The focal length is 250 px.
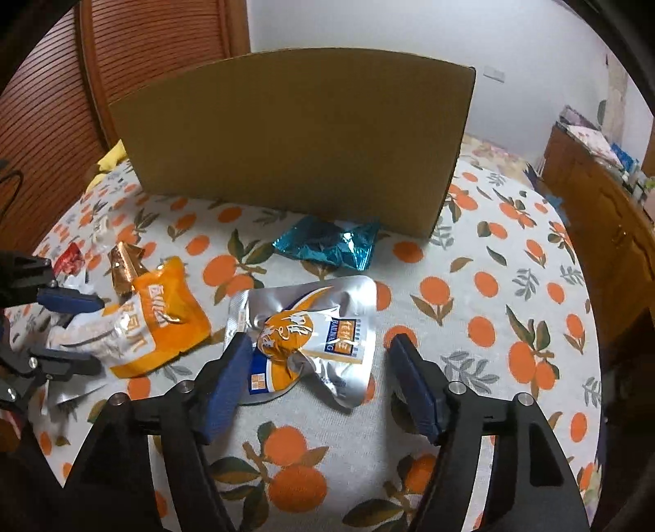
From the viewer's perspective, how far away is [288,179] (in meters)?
0.170

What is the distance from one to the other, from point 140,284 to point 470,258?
227mm

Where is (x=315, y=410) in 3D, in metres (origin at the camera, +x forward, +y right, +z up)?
(0.106, -0.002, -0.065)

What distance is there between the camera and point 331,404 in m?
0.108

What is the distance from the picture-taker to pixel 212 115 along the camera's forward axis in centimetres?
13.8

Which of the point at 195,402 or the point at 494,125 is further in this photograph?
the point at 494,125

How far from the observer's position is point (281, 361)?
0.113 meters

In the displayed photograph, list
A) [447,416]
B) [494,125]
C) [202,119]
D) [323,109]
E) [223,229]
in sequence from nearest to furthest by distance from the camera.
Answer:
[447,416] < [323,109] < [202,119] < [223,229] < [494,125]

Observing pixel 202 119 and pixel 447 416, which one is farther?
pixel 202 119

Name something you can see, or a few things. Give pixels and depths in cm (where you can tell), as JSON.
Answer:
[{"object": "large cardboard box", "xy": [295, 138], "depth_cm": 14.1}, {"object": "wooden cabinet", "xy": [605, 213]}, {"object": "tablecloth", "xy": [491, 319], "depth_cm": 12.9}, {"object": "blue foil packet", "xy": [331, 245], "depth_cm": 15.2}]

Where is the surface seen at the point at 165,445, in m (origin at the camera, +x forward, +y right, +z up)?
(0.046, -0.042, -0.047)

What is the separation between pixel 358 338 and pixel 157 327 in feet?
0.360

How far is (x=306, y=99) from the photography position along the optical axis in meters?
0.117

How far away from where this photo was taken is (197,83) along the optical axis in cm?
11.8

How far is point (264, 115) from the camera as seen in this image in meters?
0.131

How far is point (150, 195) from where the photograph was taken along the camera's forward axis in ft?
0.773

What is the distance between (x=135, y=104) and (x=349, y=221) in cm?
21.5

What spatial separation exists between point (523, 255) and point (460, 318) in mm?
101
